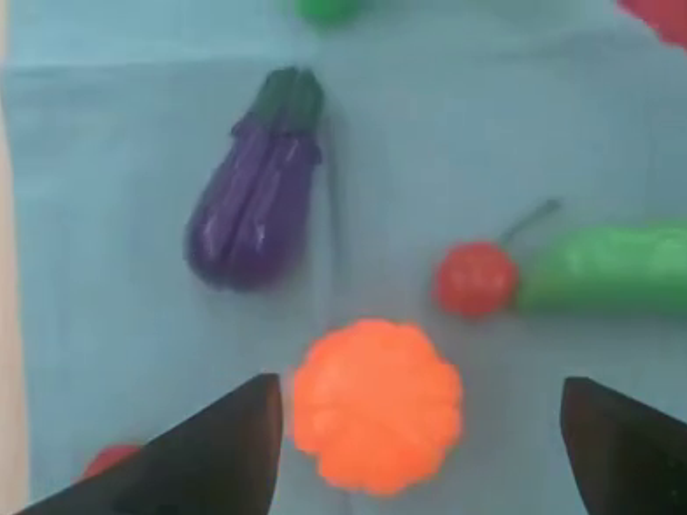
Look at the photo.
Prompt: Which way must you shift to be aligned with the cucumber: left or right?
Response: Right.

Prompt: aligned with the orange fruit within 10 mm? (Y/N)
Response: N.

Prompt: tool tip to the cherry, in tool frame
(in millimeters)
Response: Right 18 mm / up 6 mm / forward 69 mm.

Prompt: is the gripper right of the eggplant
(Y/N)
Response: Y.

